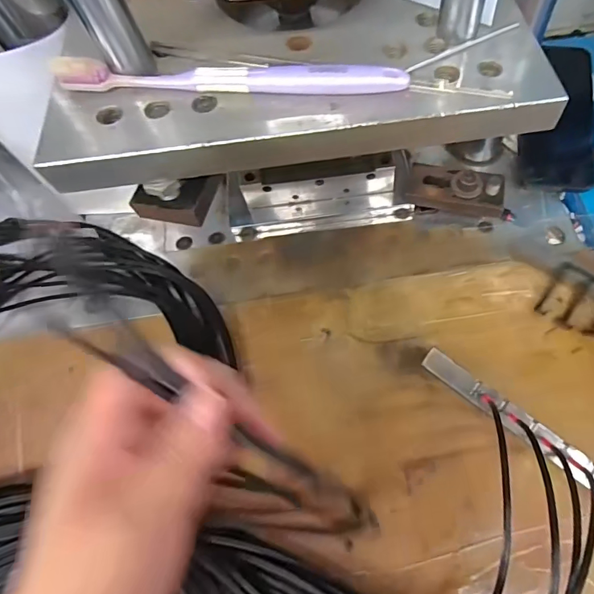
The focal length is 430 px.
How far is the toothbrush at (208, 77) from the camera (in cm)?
22.9
